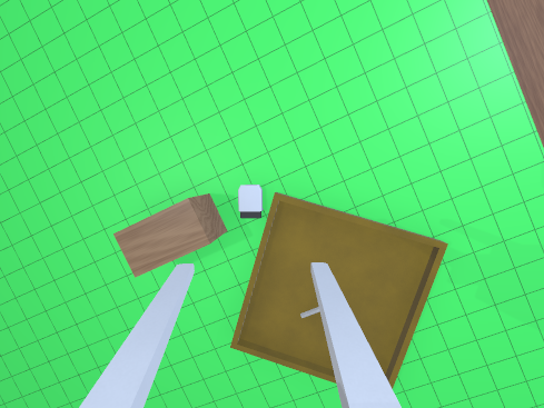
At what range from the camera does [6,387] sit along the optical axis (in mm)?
417

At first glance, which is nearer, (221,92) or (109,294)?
(221,92)

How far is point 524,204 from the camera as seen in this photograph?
0.322 m

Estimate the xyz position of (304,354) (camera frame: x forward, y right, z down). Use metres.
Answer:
(0.362, 0.040, 0.186)

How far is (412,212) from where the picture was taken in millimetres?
335

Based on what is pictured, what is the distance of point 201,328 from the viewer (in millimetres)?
376

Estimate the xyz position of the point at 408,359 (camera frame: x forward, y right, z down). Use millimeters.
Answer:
(352, 164, 187)

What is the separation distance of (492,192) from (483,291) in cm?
11.3

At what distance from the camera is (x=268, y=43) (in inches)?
13.09

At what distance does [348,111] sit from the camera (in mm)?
331

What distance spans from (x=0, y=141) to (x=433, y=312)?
1.895 feet

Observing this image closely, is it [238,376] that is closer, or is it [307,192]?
[307,192]

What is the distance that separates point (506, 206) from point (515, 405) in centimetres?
23.7

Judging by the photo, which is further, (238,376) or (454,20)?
(238,376)

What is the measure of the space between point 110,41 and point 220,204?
232 mm

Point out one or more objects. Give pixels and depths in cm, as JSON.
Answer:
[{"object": "block", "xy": [170, 234], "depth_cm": 29.5}, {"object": "plug", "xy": [250, 201], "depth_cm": 34.1}, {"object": "tray", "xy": [364, 271], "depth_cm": 34.4}]

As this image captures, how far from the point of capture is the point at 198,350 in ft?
1.246

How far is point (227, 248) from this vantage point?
14.24 inches
